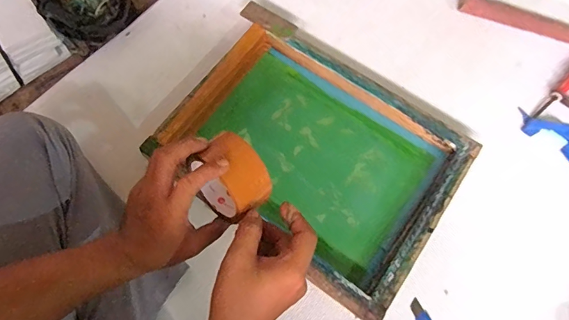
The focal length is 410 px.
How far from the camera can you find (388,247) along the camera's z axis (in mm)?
686

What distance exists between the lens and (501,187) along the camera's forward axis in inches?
30.83

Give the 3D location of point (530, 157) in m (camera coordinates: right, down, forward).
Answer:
(0.426, -0.007, 0.801)

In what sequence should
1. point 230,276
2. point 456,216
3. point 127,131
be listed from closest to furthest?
point 230,276, point 127,131, point 456,216

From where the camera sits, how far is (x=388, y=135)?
0.75 metres

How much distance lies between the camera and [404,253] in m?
0.66

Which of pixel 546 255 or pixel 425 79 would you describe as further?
pixel 425 79

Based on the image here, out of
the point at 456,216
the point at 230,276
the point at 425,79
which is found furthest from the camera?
the point at 425,79

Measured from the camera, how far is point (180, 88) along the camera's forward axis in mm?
730

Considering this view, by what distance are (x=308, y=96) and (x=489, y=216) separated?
365mm

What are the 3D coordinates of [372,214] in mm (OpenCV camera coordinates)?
(139, 89, 709)

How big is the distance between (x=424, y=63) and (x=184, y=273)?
2.038 ft

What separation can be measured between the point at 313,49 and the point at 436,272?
0.43 meters

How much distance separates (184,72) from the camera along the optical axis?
0.74 m

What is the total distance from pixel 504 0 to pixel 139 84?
0.76 m

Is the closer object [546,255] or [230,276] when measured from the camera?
[230,276]

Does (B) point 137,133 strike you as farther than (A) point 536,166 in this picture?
No

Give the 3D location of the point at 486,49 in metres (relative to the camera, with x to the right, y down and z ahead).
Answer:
(0.392, -0.222, 0.870)

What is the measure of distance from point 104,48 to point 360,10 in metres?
0.53

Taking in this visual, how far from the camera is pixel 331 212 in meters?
0.70

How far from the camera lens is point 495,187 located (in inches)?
30.80

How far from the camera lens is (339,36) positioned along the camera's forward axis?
86.1 cm

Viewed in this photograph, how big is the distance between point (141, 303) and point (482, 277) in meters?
0.54
